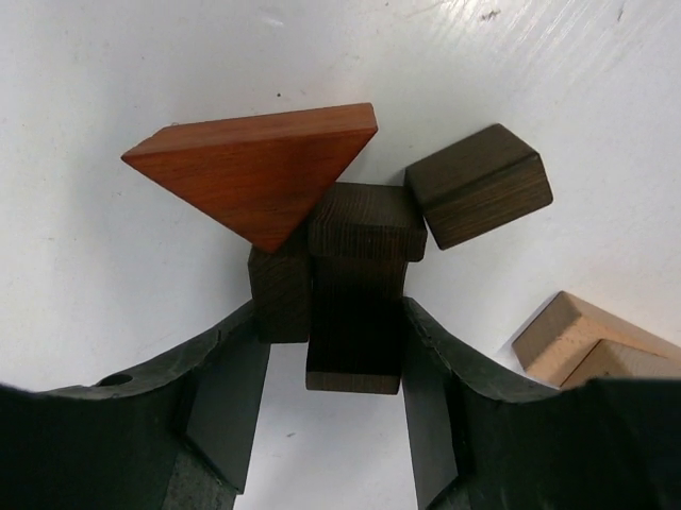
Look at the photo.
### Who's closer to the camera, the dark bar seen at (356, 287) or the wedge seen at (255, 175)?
wedge

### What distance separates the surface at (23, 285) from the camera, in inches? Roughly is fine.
6

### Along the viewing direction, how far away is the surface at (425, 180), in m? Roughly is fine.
0.11

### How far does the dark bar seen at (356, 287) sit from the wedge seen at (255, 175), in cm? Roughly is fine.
5

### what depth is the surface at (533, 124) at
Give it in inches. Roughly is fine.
5

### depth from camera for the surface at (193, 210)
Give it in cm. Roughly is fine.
13

